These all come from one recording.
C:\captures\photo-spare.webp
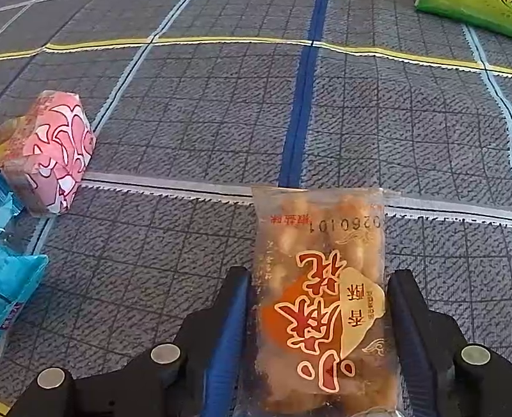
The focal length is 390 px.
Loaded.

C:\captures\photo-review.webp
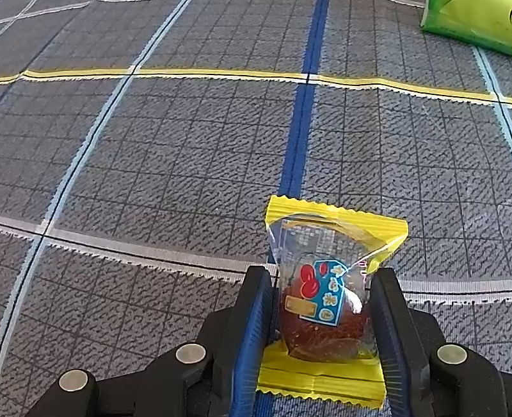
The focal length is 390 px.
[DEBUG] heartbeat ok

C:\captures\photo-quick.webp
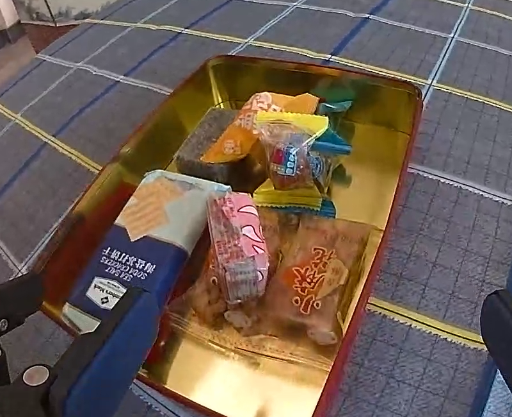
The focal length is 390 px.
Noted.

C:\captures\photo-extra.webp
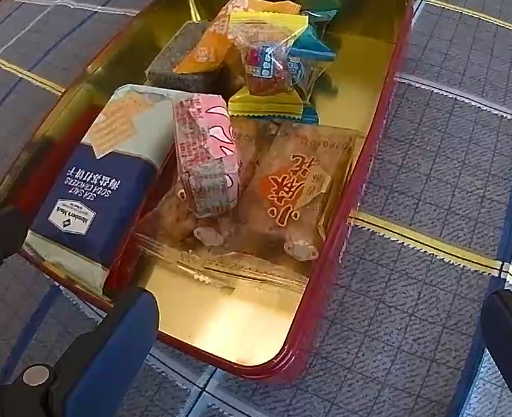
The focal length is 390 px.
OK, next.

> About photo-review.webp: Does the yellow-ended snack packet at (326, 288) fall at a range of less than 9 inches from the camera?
Yes
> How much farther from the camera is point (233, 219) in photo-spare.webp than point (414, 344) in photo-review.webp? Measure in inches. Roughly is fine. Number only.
3
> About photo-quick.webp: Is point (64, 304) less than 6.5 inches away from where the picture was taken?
No
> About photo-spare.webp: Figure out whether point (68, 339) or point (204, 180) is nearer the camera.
point (68, 339)
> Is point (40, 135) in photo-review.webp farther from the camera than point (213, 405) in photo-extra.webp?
Yes
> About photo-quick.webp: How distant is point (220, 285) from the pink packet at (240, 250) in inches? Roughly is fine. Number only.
1
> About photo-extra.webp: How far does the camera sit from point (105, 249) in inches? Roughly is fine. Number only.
7
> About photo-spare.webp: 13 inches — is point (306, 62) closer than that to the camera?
Yes
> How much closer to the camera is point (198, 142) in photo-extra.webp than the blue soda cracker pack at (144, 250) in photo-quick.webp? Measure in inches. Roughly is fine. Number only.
2
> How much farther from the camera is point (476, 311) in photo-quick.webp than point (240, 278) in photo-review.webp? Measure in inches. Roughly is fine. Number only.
2
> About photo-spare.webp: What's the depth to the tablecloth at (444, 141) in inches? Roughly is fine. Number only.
6
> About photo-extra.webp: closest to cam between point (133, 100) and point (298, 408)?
point (298, 408)
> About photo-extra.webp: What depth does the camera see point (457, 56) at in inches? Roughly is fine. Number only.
9
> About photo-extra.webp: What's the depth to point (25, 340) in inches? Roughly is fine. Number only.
8
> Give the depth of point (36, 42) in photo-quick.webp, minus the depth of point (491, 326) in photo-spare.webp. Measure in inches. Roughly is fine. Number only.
65
